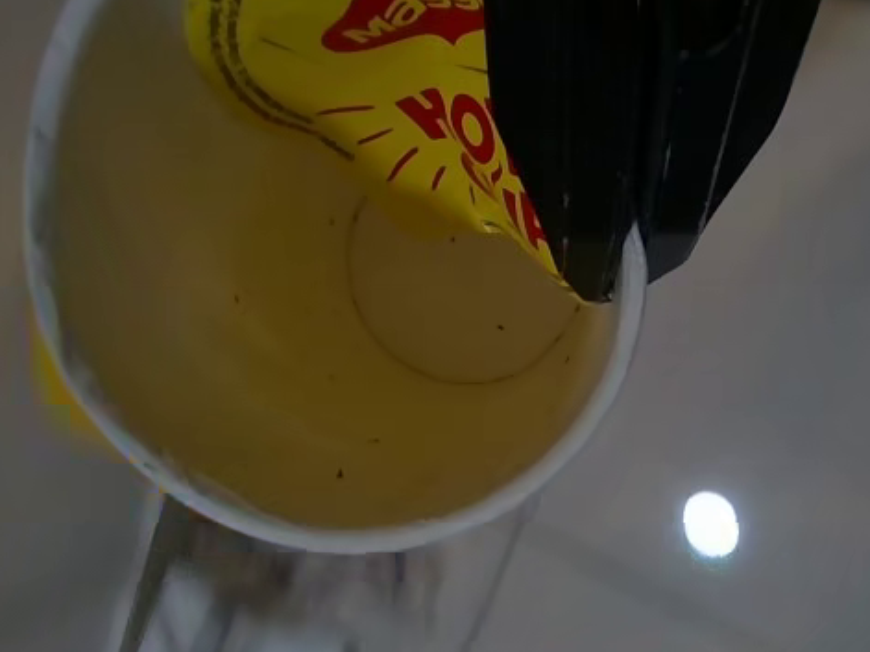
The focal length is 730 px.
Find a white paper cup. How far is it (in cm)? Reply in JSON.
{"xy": [237, 296], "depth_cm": 14.4}
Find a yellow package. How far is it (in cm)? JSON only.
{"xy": [344, 34], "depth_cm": 11.1}
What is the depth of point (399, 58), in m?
0.12
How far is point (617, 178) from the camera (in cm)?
7.8
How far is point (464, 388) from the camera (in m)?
0.17
